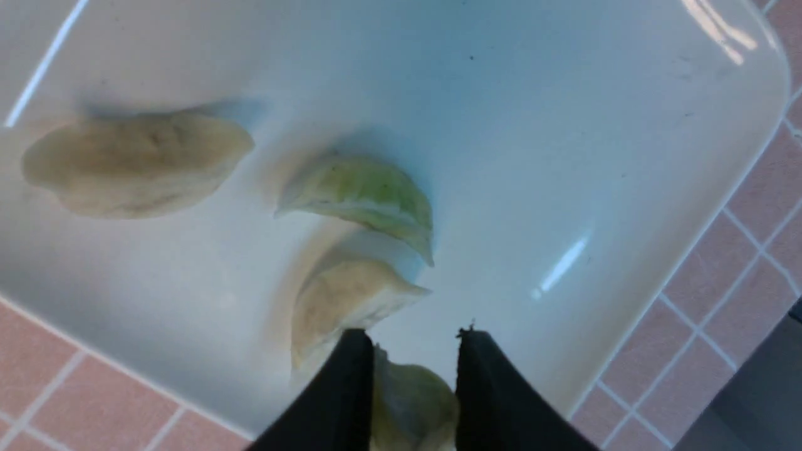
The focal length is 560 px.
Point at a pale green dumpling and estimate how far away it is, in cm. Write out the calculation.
Position in the image: (354, 188)
Opposite edges: (299, 177), (431, 222)
Span in the image = √((431 − 299)² + (222 − 177)²) = 139 px
Real span ≈ 4.8 cm
Depth = focal length × real span / span in the image = 560 × 4.8 / 139 = 19.3 cm
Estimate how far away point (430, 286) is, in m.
0.209
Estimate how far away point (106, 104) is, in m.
0.172
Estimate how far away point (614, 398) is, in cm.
24.4
